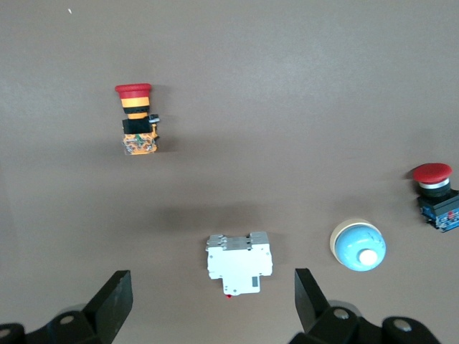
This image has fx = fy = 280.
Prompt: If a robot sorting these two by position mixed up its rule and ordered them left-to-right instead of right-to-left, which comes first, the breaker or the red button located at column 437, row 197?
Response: the breaker

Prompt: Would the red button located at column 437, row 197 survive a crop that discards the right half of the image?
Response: no

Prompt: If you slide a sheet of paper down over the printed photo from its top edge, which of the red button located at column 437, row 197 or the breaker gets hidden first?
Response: the red button

